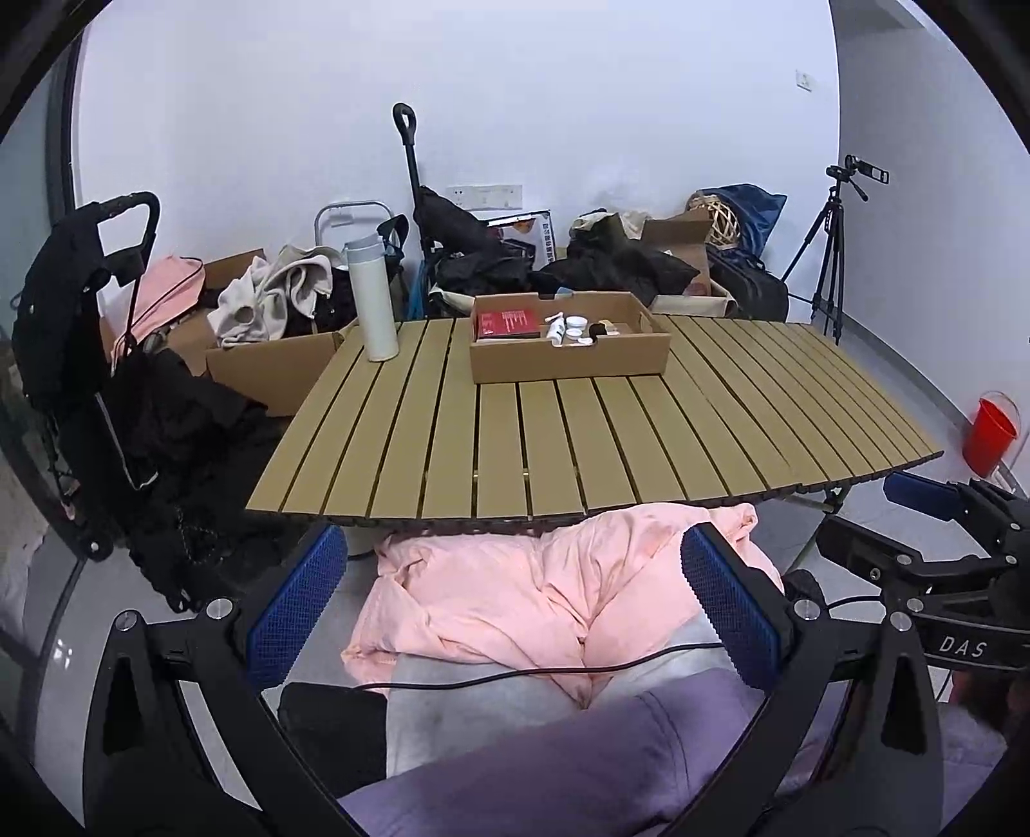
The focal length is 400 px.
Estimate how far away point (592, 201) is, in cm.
117.2
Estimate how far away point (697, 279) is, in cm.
96.4
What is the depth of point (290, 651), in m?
0.069
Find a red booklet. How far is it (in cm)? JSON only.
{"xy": [495, 324], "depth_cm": 69.9}
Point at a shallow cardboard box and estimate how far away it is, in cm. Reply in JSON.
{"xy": [638, 349], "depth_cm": 58.6}
